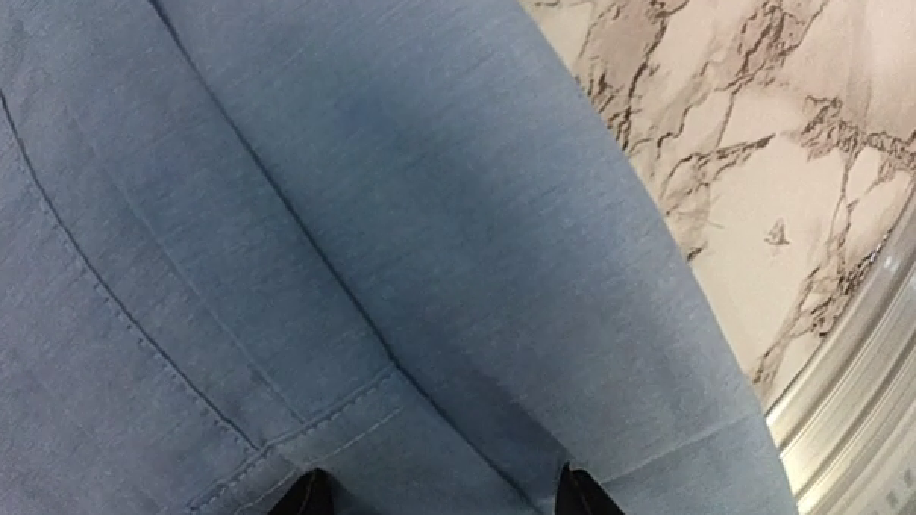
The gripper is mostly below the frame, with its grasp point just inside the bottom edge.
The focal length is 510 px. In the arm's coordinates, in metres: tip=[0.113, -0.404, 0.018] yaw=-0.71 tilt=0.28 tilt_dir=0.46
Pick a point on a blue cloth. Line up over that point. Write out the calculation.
Blue cloth: pixel (294, 211)
Spot straight below the gripper: (444, 495)
Gap right in the picture ≈ -0.024 m
Gap up in the picture ≈ 0.059 m
Picture right, in the arm's axes = (cos(yaw), sin(yaw)) = (cos(-0.71), sin(-0.71)) = (0.758, -0.652)
Picture up, in the arm's axes = (-sin(yaw), cos(yaw)) = (0.652, 0.758)
Move = gap right × picture right + gap up × picture up = -0.024 × (0.758, -0.652) + 0.059 × (0.652, 0.758) = (0.020, 0.060) m
New position = tip + move = (0.113, -0.404) + (0.020, 0.060) = (0.133, -0.344) m
Distance to move = √(0.020² + 0.060²) = 0.063 m
Lined up before moving (within 0.02 m)? 0.063 ≥ 0.02, so no
